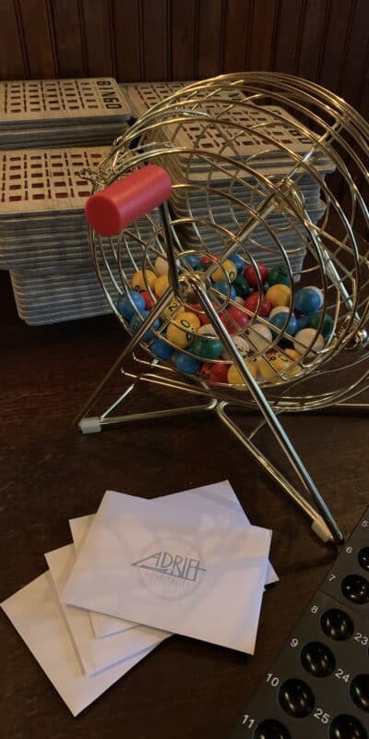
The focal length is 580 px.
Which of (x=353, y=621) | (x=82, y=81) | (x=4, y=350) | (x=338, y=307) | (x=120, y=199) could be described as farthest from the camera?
(x=82, y=81)

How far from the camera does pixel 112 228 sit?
0.34 m

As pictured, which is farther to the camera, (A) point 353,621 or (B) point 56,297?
(B) point 56,297

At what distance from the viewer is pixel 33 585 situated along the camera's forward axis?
0.47 metres

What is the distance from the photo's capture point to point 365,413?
24.9 inches

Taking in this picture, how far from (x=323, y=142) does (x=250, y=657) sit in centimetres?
42

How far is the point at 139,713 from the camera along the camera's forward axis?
1.34ft

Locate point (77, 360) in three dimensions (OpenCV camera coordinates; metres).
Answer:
(-0.13, -0.01, 0.69)

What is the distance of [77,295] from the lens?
71cm

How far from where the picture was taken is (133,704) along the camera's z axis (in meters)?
0.41

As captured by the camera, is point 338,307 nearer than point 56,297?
Yes

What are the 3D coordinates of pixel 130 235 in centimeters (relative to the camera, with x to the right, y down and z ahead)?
(-6, -15, 64)

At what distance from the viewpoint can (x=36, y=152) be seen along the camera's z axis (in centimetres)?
74

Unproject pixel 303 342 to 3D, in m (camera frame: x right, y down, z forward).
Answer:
(0.12, -0.03, 0.57)

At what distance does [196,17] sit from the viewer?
859 mm

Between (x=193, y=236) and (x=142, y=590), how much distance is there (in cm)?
42

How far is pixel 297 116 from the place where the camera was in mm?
1005

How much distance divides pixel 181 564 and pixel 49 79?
2.38 feet

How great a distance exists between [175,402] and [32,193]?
285mm

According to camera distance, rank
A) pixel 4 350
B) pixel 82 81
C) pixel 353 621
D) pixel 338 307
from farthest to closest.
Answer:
pixel 82 81, pixel 4 350, pixel 338 307, pixel 353 621

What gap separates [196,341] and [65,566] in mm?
237

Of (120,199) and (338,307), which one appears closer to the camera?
(120,199)

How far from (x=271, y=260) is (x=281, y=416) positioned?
0.25m
